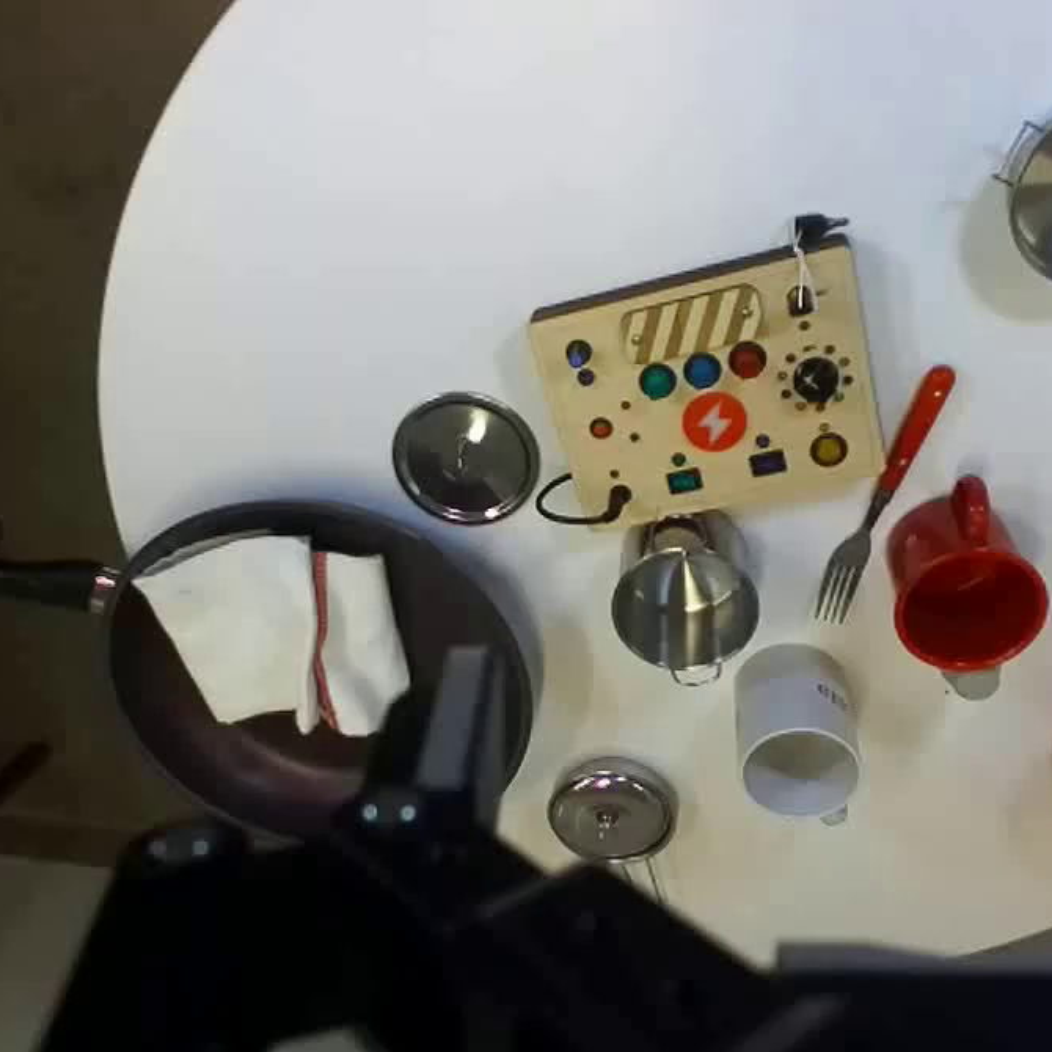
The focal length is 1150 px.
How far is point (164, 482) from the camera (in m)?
0.817
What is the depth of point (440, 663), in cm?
87.6
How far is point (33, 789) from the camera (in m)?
2.059
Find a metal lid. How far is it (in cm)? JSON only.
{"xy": [463, 449], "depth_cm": 77.3}
